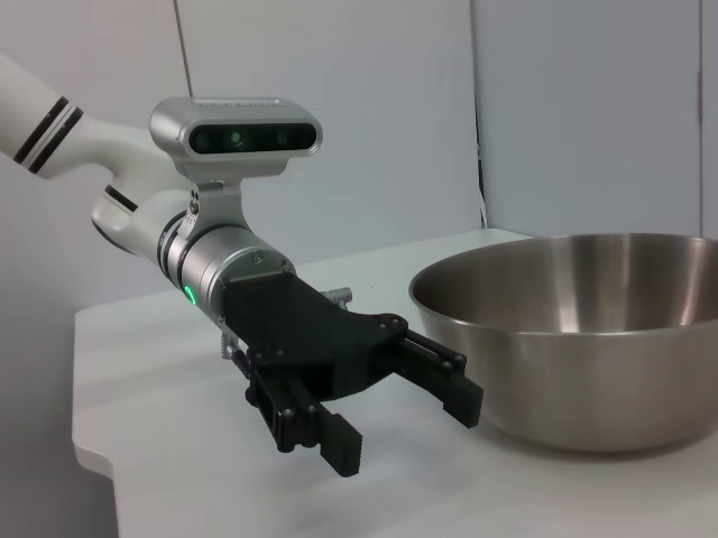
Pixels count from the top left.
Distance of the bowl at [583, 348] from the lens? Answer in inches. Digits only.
13.8
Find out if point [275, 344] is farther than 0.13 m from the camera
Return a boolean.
true
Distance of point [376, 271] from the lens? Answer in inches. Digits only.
34.1
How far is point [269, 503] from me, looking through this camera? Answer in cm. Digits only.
37.8
